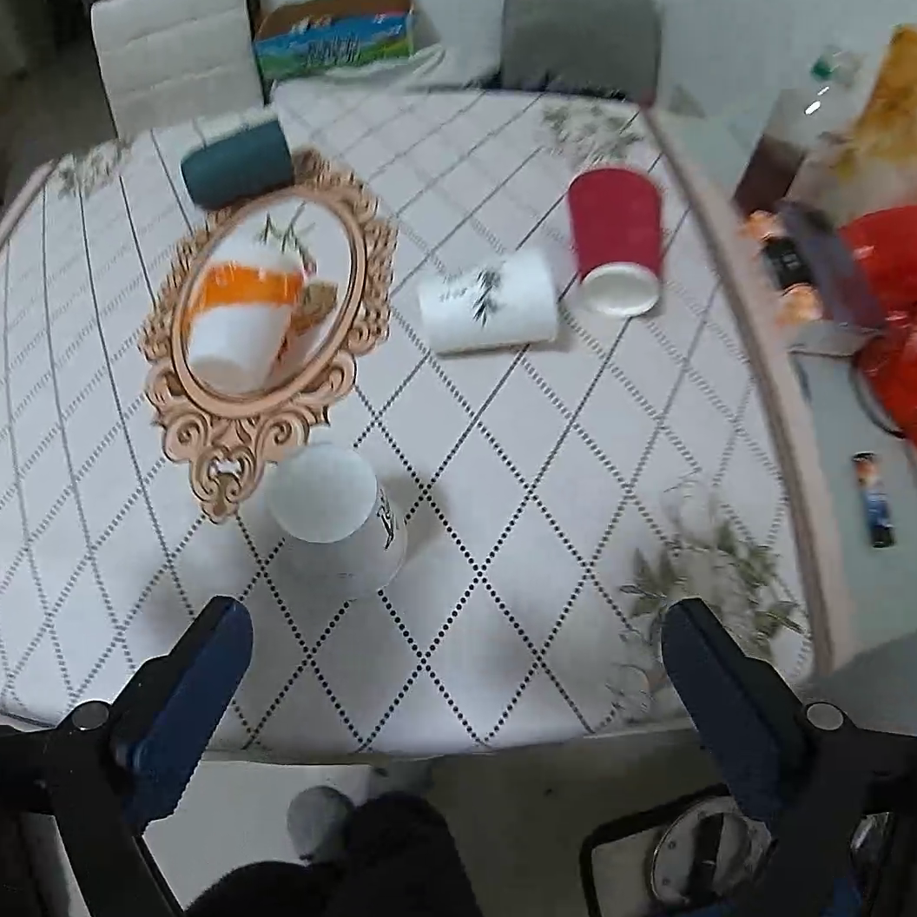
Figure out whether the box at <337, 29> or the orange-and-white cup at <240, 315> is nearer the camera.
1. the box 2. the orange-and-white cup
2. the orange-and-white cup
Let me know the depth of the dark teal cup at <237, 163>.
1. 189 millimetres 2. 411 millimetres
2. 411 millimetres
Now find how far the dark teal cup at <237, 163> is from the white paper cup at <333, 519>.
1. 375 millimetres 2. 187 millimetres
1. 375 millimetres
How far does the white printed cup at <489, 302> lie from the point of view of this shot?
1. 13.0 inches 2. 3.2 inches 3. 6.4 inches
1. 13.0 inches
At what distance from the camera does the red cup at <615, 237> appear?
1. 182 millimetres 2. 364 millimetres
2. 364 millimetres
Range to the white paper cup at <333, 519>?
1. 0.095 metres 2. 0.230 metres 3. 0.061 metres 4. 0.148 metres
2. 0.230 metres
